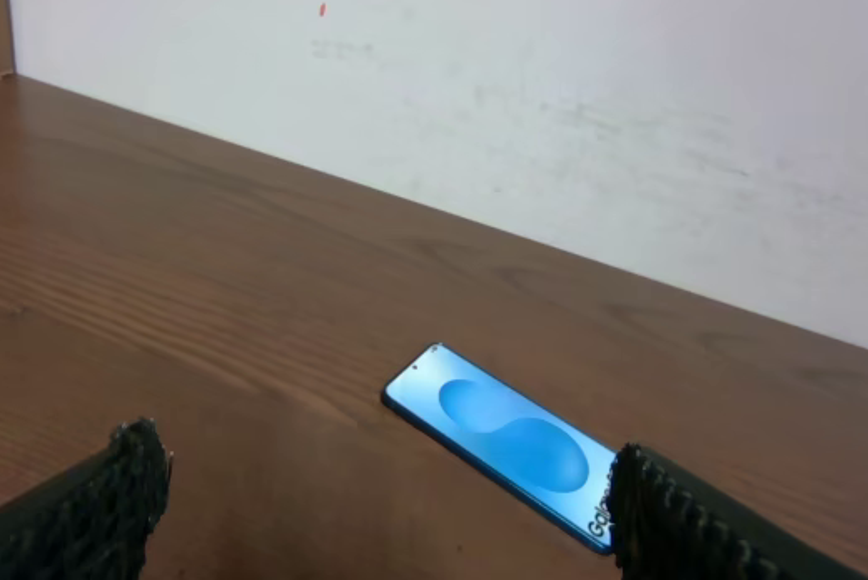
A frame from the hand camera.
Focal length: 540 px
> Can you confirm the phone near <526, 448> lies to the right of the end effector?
Yep.
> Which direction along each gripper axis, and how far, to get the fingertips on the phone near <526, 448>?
Right by 8.5 centimeters; down by 16.6 centimeters; forward by 18.1 centimeters.
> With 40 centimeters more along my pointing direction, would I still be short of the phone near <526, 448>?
Nope.
